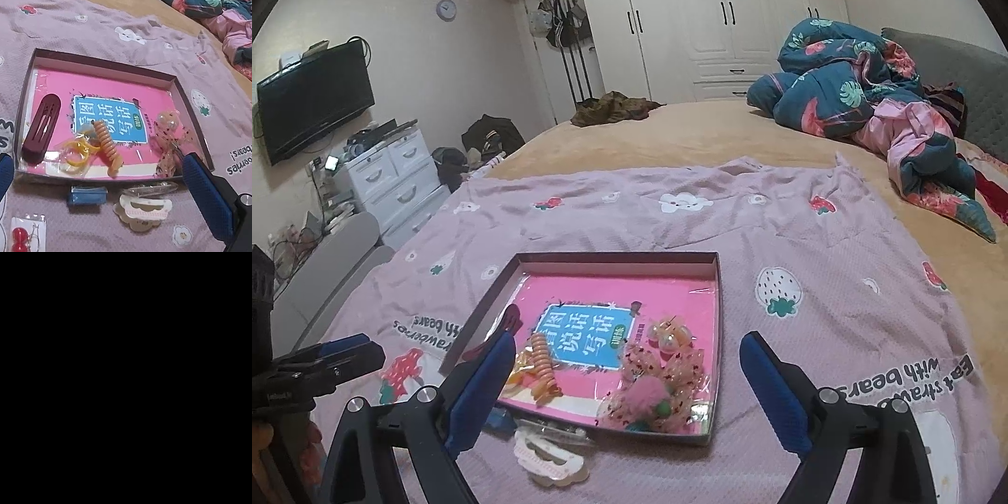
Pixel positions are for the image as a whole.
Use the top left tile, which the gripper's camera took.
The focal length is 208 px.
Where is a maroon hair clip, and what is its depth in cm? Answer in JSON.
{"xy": [42, 128], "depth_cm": 28.3}
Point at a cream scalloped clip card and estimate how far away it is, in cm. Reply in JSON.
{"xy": [143, 211], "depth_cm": 23.0}
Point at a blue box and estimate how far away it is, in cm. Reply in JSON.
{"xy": [87, 195], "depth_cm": 22.2}
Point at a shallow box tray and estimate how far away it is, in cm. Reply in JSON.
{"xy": [104, 61], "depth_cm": 39.4}
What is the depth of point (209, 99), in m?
0.465
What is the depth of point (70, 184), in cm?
23.2
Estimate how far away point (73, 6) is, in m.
0.565
